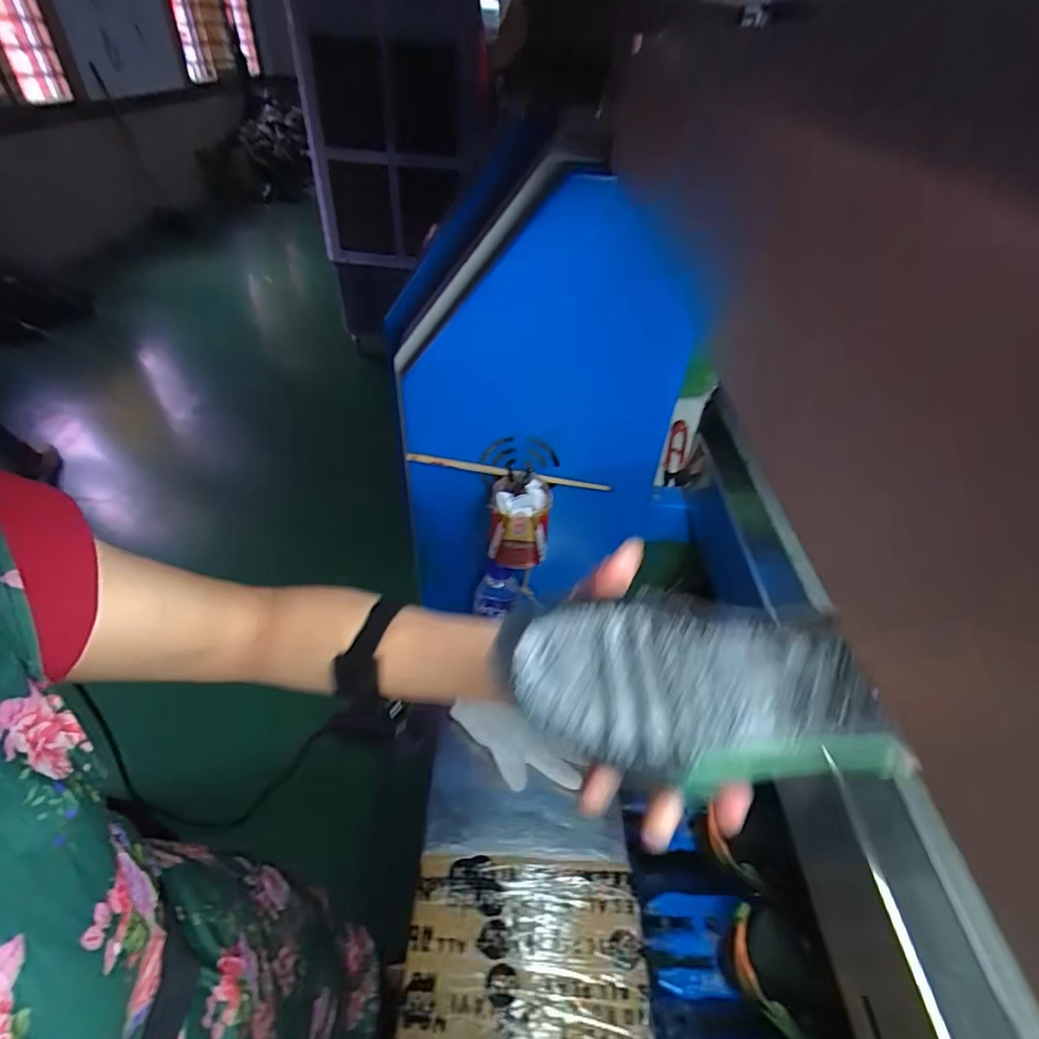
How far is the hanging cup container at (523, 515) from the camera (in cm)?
60.6
